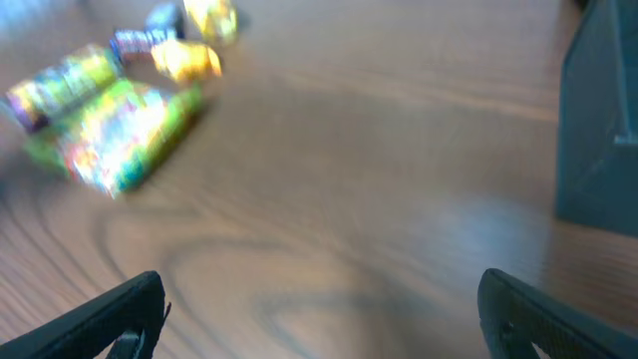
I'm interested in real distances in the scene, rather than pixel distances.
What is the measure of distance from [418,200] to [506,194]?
0.204ft

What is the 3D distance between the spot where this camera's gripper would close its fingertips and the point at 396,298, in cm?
12.9

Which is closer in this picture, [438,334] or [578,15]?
[438,334]

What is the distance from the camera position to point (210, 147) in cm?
33.1

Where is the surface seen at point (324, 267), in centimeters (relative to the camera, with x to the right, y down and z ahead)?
(0.6, 6.3, 22.8)

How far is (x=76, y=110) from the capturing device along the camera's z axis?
43.0cm

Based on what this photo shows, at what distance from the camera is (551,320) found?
0.219 feet

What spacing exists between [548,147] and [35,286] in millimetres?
434

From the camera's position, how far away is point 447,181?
25.0cm

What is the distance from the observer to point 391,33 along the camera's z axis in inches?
15.38

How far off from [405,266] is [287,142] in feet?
0.53

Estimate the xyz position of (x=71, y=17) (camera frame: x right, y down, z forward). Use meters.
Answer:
(-0.514, -0.338, 0.673)

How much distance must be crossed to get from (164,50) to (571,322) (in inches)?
18.45

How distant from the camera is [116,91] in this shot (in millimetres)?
425

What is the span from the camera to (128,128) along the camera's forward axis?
13.54 inches

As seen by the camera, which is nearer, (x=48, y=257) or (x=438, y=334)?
(x=438, y=334)

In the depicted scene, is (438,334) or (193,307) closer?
(438,334)

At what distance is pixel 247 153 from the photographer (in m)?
0.31

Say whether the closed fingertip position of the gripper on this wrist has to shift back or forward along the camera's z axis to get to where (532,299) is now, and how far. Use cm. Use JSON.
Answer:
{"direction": "back", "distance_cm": 2.2}

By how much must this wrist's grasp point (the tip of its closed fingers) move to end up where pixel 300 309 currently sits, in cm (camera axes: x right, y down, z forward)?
(-1.0, 5.2, 11.9)

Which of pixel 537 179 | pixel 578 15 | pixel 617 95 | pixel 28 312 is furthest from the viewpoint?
pixel 578 15

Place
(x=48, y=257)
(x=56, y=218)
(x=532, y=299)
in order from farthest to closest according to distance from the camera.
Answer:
(x=56, y=218)
(x=48, y=257)
(x=532, y=299)

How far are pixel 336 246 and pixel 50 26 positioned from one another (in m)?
0.80

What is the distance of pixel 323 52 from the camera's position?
0.40 meters

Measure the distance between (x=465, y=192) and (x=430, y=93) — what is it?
118 mm

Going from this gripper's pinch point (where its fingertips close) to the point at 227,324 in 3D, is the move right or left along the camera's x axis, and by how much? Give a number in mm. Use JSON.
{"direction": "left", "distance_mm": 59}

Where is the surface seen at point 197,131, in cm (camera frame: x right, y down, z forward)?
(-12.9, -5.1, 35.1)
